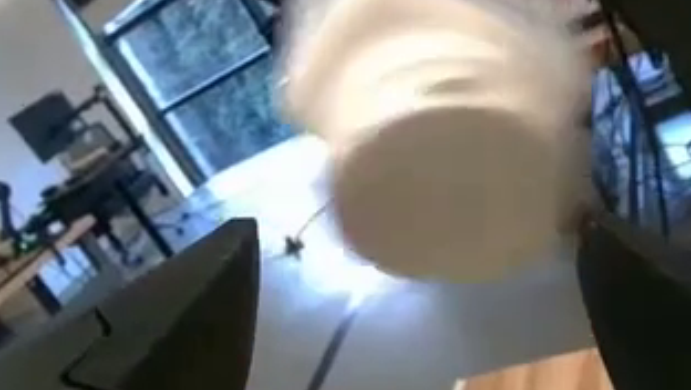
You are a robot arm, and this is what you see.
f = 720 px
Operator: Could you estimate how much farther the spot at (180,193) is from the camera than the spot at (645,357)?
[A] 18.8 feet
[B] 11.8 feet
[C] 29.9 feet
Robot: A
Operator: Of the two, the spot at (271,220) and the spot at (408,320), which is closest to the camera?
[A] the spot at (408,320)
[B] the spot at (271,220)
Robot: A
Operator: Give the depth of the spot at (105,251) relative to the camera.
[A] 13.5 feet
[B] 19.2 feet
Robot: A
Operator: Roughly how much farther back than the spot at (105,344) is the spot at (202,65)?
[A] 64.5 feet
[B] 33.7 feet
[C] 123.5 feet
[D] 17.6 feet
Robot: D
